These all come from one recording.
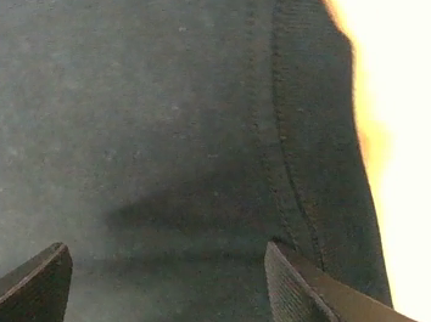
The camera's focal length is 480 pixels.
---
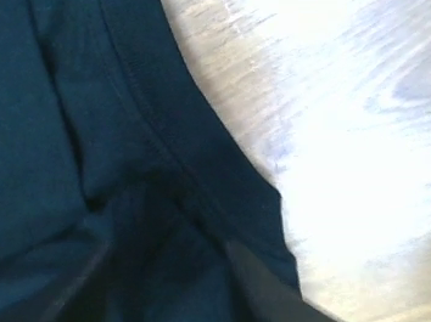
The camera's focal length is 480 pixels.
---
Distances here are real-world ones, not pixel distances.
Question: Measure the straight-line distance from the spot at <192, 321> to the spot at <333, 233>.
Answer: Looks like 6.9 centimetres.

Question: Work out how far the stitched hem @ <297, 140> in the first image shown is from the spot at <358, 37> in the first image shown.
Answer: I'd say 3.0 centimetres.

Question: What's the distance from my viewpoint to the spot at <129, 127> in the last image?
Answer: Depth: 17.8 centimetres.

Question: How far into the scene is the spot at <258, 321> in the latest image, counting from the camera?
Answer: 9.3 centimetres.

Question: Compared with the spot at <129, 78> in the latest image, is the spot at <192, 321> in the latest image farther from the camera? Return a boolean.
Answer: True

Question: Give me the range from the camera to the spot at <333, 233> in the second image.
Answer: 19.4 centimetres.

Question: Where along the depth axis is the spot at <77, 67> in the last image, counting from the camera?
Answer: It's 17.3 centimetres away.

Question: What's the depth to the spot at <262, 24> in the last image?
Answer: The camera is 17.3 centimetres from the spot at <262, 24> in the last image.

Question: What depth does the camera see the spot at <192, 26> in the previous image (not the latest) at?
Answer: Close to 13.2 centimetres.

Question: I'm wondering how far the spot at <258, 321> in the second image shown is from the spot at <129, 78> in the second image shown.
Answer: I'd say 10.6 centimetres.

